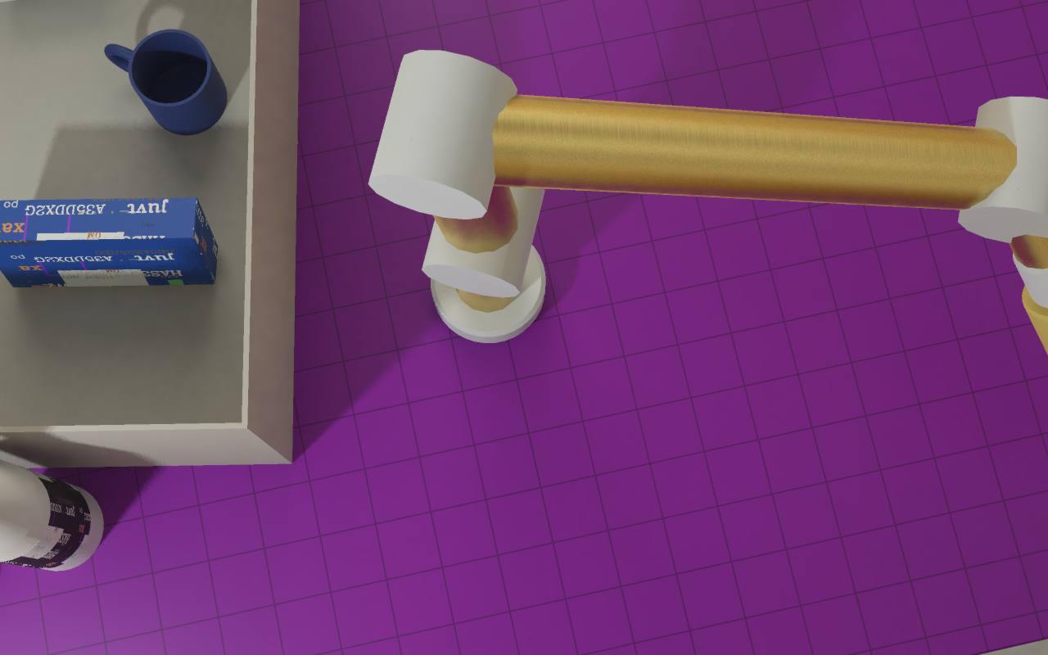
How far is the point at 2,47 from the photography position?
1.385 metres

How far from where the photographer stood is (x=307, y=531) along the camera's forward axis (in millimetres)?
1294

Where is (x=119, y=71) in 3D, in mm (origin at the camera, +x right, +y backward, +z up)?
(-379, -1380, 240)

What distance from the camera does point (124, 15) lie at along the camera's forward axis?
1.392 m

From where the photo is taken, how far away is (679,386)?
1322mm

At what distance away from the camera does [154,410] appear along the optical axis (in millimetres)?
1313

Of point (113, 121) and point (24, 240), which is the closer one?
point (24, 240)

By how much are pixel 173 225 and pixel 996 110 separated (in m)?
0.668

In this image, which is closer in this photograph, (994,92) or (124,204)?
(124,204)

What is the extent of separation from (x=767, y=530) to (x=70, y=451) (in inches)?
23.47

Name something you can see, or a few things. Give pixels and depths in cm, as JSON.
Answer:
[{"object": "mug", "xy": [174, 79], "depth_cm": 137.5}]

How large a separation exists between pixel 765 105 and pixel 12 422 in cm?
74.4

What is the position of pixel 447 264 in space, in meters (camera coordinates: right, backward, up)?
(-0.058, -1.109, 0.047)

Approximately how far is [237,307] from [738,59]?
520 mm

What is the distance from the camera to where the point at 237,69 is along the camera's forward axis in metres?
1.381

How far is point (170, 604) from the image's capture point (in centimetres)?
128.1

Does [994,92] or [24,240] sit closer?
[24,240]

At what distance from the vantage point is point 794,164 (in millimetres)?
994
